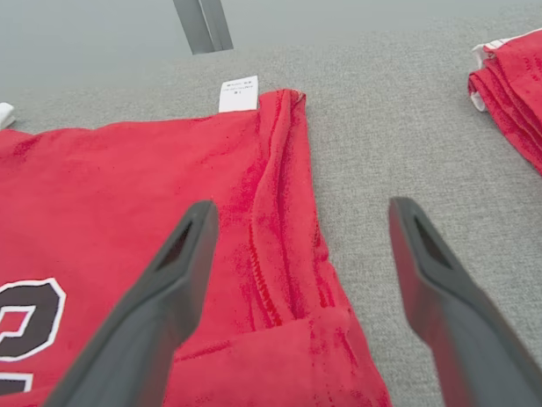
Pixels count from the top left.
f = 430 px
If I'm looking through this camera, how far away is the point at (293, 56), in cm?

37.2

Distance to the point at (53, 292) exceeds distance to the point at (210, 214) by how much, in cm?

11.7

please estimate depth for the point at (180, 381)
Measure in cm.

16.3

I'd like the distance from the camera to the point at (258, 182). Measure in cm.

23.8

